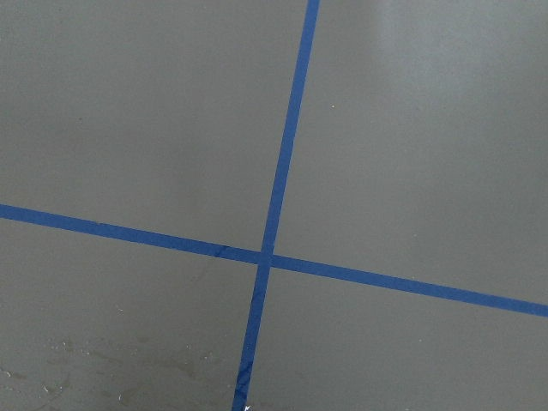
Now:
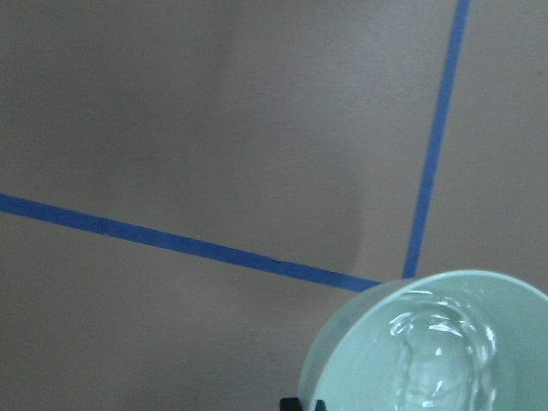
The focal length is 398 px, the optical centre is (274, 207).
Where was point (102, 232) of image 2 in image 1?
[477, 302]
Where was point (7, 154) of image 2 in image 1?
[414, 251]
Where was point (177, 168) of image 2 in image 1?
[520, 251]
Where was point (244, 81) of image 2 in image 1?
out of view
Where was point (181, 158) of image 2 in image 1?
[522, 244]
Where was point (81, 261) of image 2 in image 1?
[466, 324]
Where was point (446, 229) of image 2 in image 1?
out of view
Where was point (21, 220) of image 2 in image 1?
[426, 296]
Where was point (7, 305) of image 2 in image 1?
[422, 359]
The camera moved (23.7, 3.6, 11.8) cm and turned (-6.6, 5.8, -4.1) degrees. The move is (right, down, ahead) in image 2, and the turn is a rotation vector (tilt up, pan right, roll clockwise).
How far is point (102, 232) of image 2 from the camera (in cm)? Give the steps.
Same point in image 1: (477, 302)
Lens distortion: small
Without the rotation = (477, 302) rotated by (6.6, -5.8, 4.1) degrees = (420, 263)
Shift in x = 420 − 102 = 318 px
Pixels from centre = 420 − 274 = 146 px
Depth = (focal length × move right − pixels from centre × move ahead) ÷ shift = (398 × 23.7 − 146 × 11.8) ÷ 318 = (9432.6 − 1722.8) ÷ 318 = 7709.8 ÷ 318 = 24.2 cm
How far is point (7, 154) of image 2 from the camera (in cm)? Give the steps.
Same point in image 1: (414, 251)
Lens distortion: small
Without the rotation = (414, 251) rotated by (6.6, -5.8, 4.1) degrees = (368, 212)
Shift in x = 368 − 7 = 361 px
Pixels from centre = 368 − 274 = 94 px
Depth = (focal length × move right − pixels from centre × move ahead) ÷ shift = (398 × 23.7 − 94 × 11.8) ÷ 361 = (9432.6 − 1109.2) ÷ 361 = 8323.4 ÷ 361 = 23.1 cm
